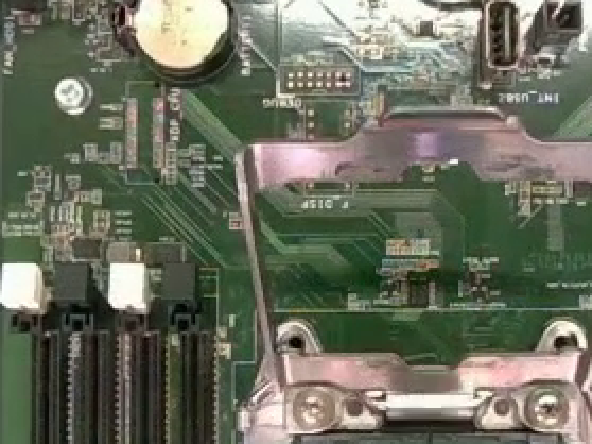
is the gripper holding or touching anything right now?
no gripper can be seen in the photo, so there's no sign of it holding or touching anything.
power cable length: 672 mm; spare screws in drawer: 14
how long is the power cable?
672 mm
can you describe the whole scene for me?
it's a close view of a green computer circuit board. a shiny metal frame takes up much of the right side, and there are memory slots with black and white clips at the lower left. a round battery and some connectors sit along the top.
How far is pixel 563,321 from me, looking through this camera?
16.8cm
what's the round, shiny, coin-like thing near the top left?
a coin cell battery
